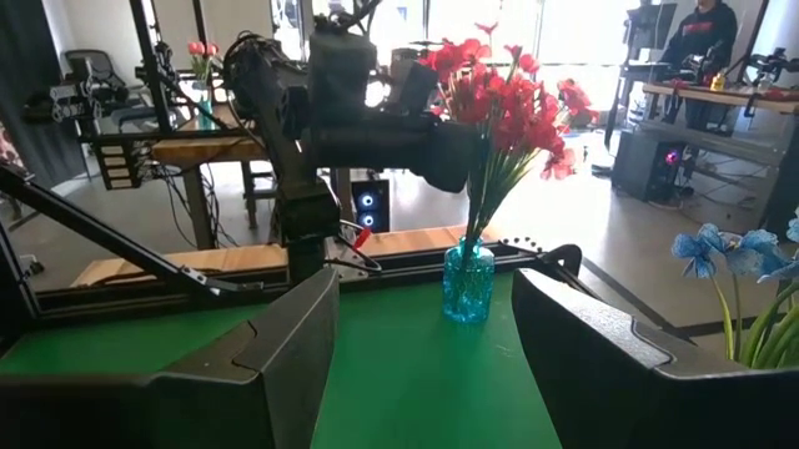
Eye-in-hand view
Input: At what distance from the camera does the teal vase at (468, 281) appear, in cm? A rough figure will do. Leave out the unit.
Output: 50
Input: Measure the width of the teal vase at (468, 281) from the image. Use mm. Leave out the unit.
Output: 62
